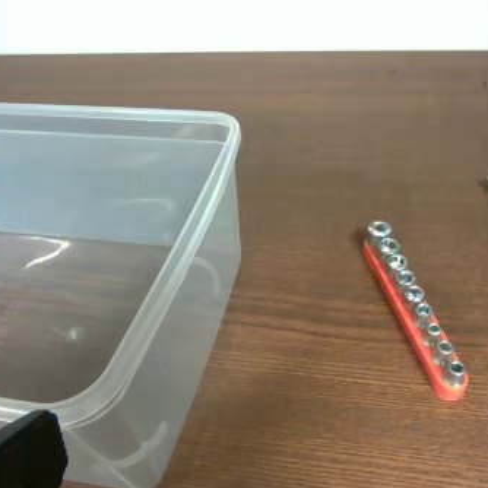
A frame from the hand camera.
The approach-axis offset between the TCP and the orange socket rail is 11.9 cm.
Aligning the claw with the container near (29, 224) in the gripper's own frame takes 19.2 cm left and 5.1 cm down.
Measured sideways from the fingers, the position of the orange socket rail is 8.3 cm right.
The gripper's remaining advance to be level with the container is 26.1 cm.
